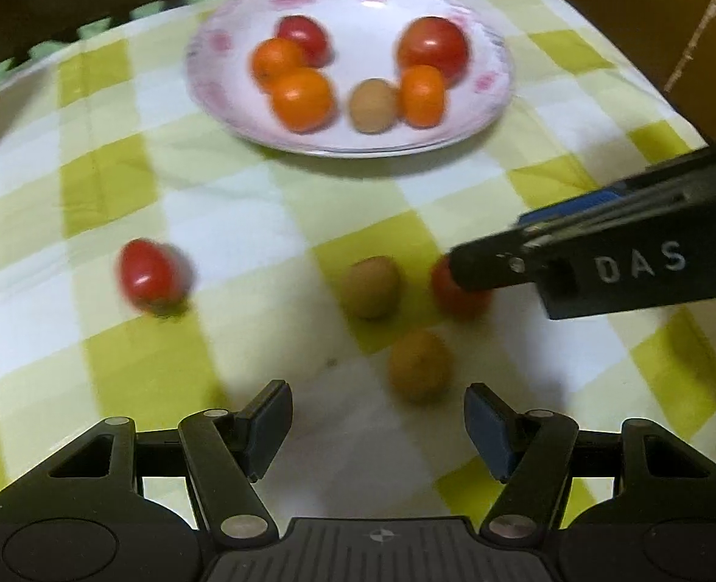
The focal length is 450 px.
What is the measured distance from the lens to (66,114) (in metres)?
0.235

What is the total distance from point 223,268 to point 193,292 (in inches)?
0.68

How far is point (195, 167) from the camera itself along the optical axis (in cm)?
22.2

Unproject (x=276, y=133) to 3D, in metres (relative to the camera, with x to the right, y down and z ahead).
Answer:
(-0.042, -0.079, 0.219)

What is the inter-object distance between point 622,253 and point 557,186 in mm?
170

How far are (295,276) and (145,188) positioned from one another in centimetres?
9.6

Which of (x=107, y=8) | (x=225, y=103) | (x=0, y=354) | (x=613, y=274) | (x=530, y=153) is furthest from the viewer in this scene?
(x=107, y=8)

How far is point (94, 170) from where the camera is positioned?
0.217m

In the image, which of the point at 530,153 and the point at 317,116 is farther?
the point at 530,153

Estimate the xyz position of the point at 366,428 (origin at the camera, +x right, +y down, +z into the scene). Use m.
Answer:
(0.003, 0.053, 0.171)

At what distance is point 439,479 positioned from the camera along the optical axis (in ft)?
0.538

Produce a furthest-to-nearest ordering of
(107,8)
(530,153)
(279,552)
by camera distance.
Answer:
(107,8) → (530,153) → (279,552)

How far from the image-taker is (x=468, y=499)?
0.161 m

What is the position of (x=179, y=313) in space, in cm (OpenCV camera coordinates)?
(-7.7, 1.0, 18.6)

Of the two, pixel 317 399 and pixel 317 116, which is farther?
pixel 317 116

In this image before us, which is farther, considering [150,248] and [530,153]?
[530,153]

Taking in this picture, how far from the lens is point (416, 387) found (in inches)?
6.61

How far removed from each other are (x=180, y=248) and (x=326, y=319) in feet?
0.252

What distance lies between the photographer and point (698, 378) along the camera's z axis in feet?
0.608

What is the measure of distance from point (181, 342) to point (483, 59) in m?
0.227

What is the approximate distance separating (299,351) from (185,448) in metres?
0.098

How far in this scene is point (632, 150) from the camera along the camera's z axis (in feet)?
0.826

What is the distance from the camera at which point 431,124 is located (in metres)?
0.223
